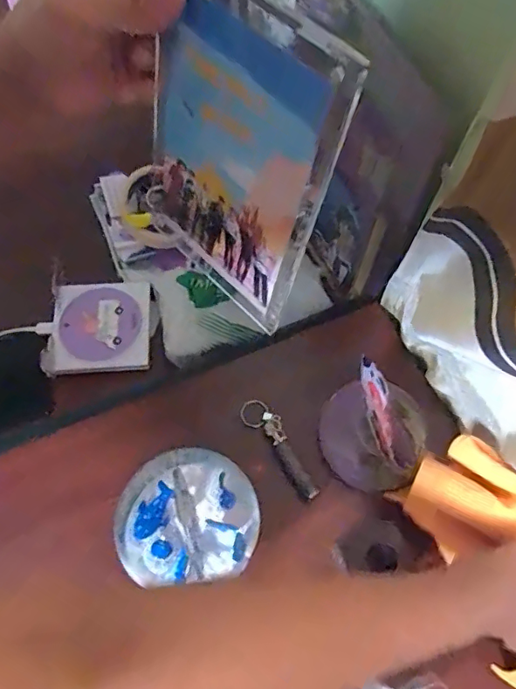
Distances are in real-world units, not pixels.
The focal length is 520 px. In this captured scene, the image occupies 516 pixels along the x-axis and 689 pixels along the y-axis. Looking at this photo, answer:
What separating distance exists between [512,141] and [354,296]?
0.952ft

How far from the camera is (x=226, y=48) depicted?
0.231 meters

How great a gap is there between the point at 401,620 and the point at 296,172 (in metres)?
0.224

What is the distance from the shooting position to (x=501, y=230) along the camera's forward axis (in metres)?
0.326

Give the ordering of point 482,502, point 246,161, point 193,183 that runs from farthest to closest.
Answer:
1. point 482,502
2. point 193,183
3. point 246,161

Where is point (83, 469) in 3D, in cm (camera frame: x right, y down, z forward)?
(-15.1, 10.8, 45.9)

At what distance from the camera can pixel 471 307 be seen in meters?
0.424

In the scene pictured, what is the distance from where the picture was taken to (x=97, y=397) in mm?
518

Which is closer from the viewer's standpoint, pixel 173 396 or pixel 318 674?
pixel 318 674

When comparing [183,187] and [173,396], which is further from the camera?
[173,396]

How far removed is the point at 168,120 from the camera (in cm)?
28.7

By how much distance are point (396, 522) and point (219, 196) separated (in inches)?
11.77

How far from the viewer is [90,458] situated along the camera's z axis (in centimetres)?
46.4

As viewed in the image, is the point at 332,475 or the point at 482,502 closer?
the point at 482,502

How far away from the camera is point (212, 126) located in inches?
10.44

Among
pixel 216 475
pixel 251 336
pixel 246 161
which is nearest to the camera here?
pixel 246 161

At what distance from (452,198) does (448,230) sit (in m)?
0.030

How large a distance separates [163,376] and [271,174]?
1.011 ft

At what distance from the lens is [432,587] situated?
282 millimetres

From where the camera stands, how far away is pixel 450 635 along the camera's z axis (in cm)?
26.8

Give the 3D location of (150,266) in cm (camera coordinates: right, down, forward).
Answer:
(-12.1, -8.8, 58.4)

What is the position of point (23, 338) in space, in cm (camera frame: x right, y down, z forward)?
(-24.6, -0.7, 55.2)
